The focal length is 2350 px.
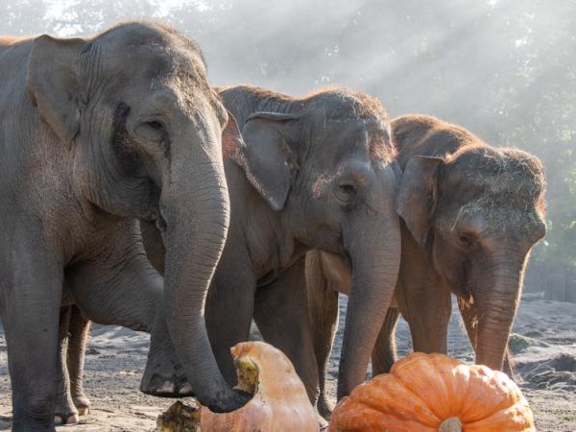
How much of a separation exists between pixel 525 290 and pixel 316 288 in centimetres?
4261

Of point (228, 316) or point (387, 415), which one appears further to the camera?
point (228, 316)

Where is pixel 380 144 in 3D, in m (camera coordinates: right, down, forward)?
(0.56, -0.43, 14.23)

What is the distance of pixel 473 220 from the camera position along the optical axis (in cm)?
1379

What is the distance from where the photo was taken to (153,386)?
1227 centimetres

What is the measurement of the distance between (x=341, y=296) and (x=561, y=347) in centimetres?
1324

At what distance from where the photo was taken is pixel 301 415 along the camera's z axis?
10.7m

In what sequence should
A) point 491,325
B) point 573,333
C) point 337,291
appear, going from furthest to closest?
point 573,333 > point 337,291 > point 491,325

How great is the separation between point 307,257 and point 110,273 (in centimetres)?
519

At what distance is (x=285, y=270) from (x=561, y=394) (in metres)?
5.12

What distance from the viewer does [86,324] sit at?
53.2ft

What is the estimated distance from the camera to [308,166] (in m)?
14.5

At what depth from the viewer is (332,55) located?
65268 millimetres

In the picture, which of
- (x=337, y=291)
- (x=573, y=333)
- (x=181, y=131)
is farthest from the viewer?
(x=573, y=333)

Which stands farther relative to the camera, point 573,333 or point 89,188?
point 573,333

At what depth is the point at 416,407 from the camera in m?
10.7

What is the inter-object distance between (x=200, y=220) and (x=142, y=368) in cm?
1381

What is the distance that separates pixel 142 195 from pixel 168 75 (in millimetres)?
627

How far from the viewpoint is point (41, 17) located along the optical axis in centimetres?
7923

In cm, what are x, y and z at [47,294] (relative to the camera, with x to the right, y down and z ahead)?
(-116, 38, 1128)

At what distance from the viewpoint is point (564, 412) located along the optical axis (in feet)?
55.4

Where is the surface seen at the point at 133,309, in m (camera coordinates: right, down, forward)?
(-0.84, 0.51, 12.73)
